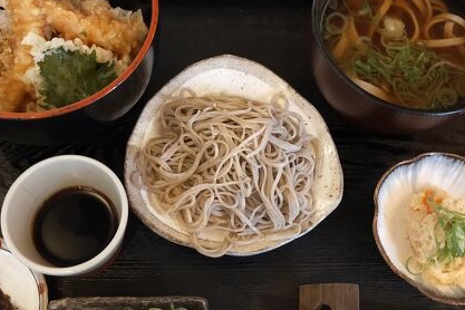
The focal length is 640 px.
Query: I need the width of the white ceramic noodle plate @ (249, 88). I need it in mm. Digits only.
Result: 156
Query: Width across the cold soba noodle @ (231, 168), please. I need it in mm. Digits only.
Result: 127
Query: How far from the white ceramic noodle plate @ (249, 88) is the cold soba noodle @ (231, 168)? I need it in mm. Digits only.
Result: 69
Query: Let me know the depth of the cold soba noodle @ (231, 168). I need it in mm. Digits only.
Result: 476
